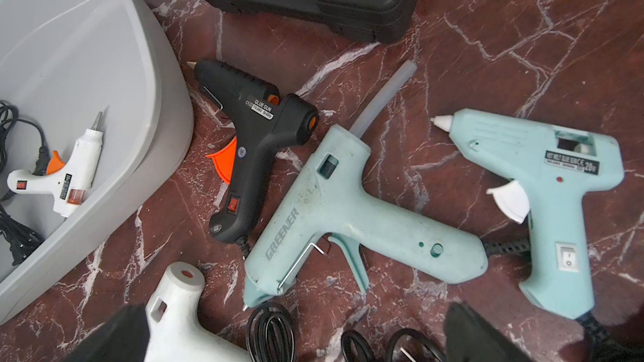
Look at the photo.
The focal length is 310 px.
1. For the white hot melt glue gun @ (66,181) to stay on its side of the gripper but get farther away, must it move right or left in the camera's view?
Left
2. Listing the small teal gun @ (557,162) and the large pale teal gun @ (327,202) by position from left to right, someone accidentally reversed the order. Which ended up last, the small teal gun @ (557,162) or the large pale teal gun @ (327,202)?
The large pale teal gun
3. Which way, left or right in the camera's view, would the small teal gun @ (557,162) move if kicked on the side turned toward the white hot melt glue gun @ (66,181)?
Right
